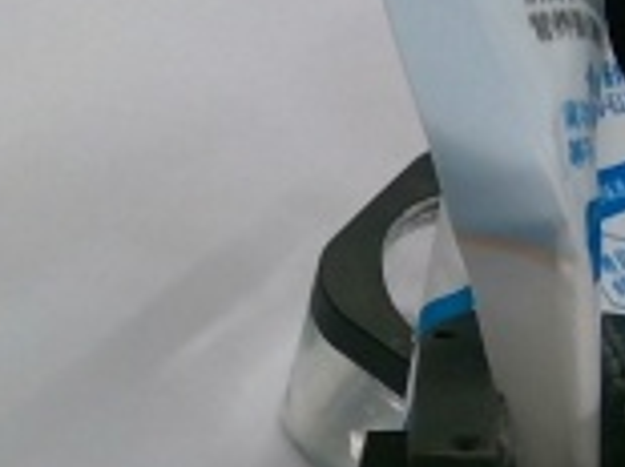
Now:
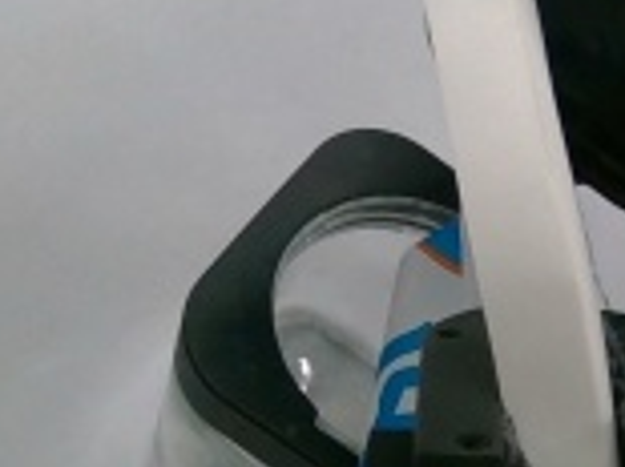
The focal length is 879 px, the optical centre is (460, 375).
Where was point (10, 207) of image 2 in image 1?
[178, 232]
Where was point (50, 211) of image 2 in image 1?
[207, 235]
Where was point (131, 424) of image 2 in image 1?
[265, 391]
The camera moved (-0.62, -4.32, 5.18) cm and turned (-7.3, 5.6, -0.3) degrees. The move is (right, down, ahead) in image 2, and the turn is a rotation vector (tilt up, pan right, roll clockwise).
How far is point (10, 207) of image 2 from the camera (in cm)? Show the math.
Match in image 1: (178, 232)
Lens distortion: small
With the camera's turn undone = (178, 232) rotated by (7.3, -5.6, 0.3) degrees = (70, 104)
Shift in y = 104 − 207 = -103 px
Pixels from centre = 104 − 375 = -271 px
Depth = (focal length × move down − pixels from centre × move ahead) / shift = (879 × (-4.32) − (-271) × 5.18) / (-103) = (-3797.28 − (-1403.78)) / (-103) = -2393.5 / (-103) = 23.2 cm
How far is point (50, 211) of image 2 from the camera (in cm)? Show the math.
Match in image 1: (207, 235)
Lens distortion: small
With the camera's turn undone = (207, 235) rotated by (7.3, -5.6, 0.3) degrees = (103, 108)
Shift in y = 108 − 211 = -103 px
Pixels from centre = 108 − 375 = -267 px
Depth = (focal length × move down − pixels from centre × move ahead) / shift = (879 × (-4.32) − (-267) × 5.18) / (-103) = (-3797.28 − (-1383.06)) / (-103) = -2414.22 / (-103) = 23.4 cm
